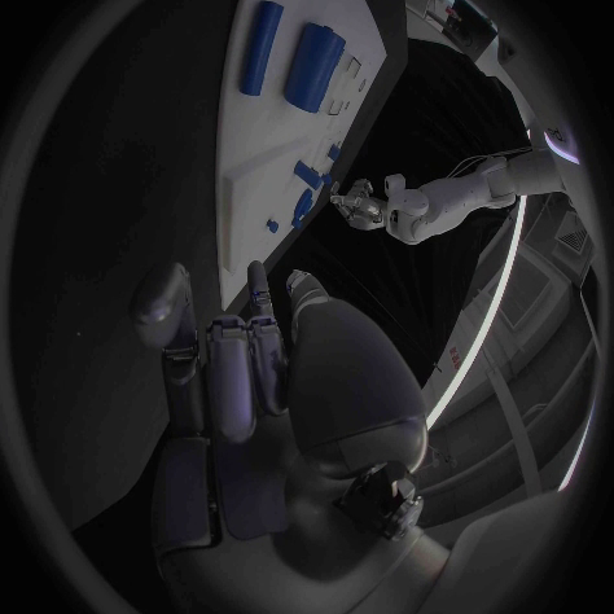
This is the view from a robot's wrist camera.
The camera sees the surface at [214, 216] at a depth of 14.2 cm.
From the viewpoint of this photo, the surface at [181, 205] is 9.8 cm away.
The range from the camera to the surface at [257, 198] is 15.8 cm.
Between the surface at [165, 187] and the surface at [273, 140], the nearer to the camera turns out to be the surface at [165, 187].
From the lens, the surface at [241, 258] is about 20.4 cm away.
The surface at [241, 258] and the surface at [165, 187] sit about 12.8 cm from each other.
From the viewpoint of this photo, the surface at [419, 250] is 85.5 cm away.
